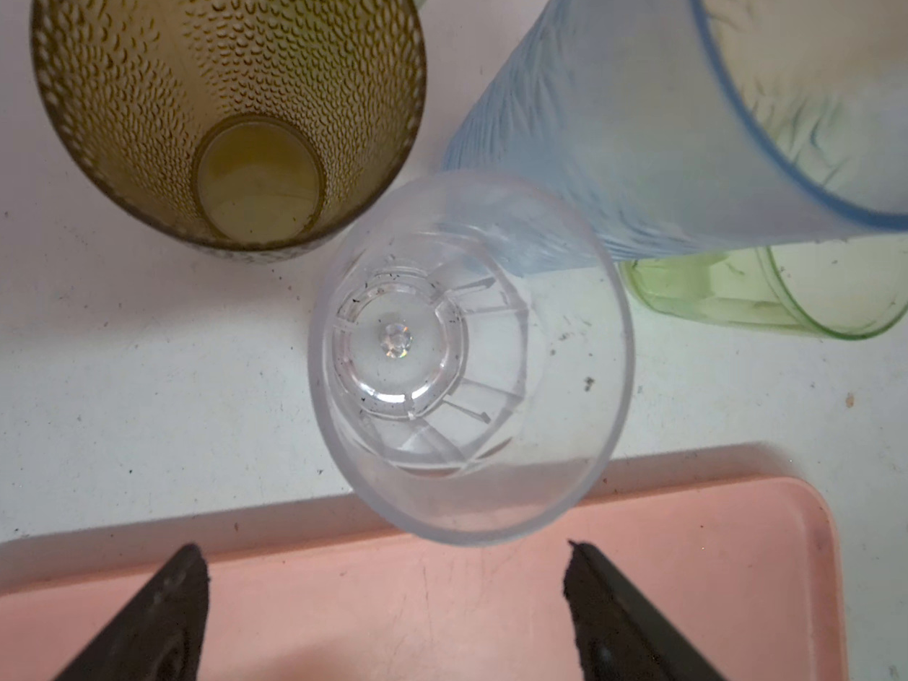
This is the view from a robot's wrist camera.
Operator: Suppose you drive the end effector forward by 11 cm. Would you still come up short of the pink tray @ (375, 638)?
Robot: no
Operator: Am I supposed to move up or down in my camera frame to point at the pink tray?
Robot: Shift down, then it points at the pink tray.
